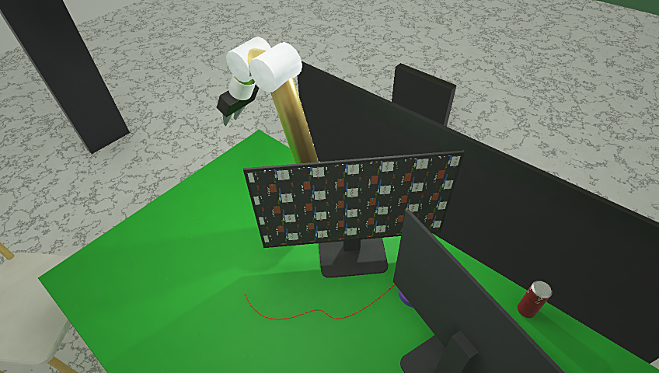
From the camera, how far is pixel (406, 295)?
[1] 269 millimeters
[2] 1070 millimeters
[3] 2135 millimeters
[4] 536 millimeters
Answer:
[2] 1070 millimeters
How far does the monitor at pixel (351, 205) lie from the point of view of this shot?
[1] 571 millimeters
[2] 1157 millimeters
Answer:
[2] 1157 millimeters
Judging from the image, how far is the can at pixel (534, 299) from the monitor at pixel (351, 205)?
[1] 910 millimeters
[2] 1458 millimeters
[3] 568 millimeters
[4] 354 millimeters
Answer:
[3] 568 millimeters
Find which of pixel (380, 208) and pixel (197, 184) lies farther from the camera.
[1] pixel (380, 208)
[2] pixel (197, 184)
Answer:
[2] pixel (197, 184)
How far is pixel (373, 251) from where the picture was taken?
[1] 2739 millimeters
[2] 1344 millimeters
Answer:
[2] 1344 millimeters
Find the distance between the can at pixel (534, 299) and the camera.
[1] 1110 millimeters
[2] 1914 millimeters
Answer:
[1] 1110 millimeters
